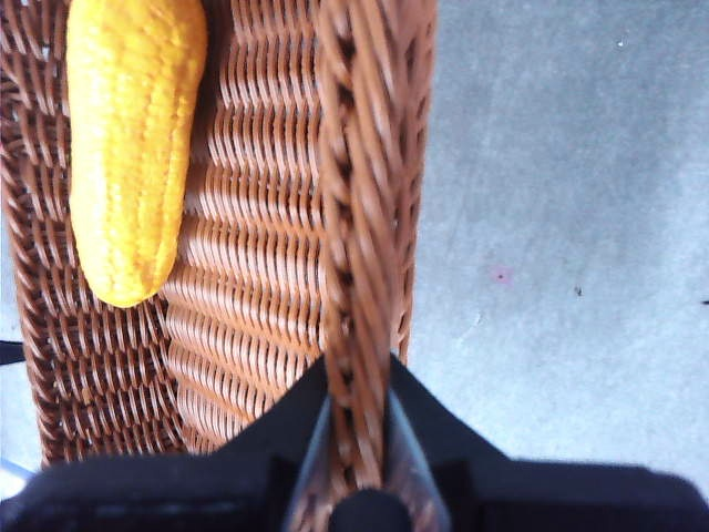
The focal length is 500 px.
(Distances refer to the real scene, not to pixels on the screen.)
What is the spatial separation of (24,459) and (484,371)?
1.541 feet

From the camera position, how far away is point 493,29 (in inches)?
9.20

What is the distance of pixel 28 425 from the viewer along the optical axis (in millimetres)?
470

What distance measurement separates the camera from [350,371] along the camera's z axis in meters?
0.106

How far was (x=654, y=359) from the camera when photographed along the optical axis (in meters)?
0.233

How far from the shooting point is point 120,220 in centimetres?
18.9

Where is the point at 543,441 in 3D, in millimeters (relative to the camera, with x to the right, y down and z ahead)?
(95, 93, 264)

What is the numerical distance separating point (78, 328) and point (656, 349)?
261 millimetres

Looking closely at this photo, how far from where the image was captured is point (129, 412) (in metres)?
0.234

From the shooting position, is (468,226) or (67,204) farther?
(468,226)

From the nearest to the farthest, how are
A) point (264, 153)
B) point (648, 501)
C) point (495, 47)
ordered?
1. point (648, 501)
2. point (264, 153)
3. point (495, 47)

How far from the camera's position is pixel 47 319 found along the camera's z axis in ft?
0.705

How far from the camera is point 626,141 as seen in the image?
22.0cm

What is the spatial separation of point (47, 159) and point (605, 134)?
0.241m

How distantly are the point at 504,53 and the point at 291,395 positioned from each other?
19.9cm

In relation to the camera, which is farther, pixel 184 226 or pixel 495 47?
pixel 495 47

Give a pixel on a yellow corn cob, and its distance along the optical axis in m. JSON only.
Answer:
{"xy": [134, 145], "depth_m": 0.181}

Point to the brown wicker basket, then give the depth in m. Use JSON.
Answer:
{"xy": [278, 255], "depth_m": 0.181}

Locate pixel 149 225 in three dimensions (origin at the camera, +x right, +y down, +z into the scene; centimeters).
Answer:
(-8.3, -1.5, 19.4)
